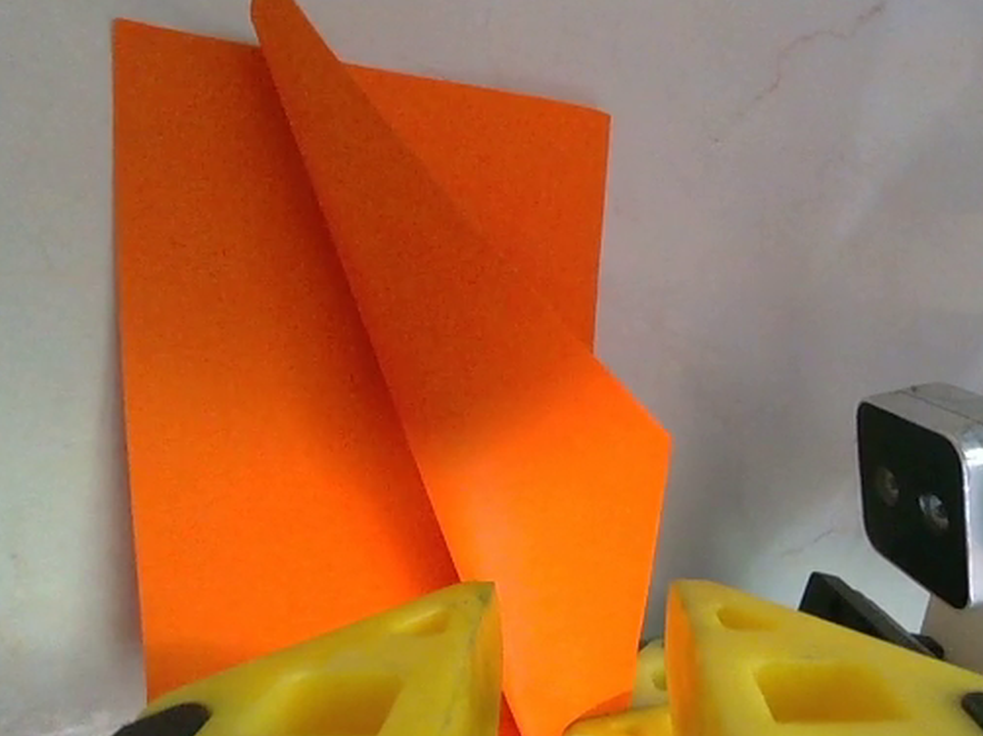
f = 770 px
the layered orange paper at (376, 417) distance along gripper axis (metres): 0.054
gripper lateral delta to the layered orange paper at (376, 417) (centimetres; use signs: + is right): -3.8
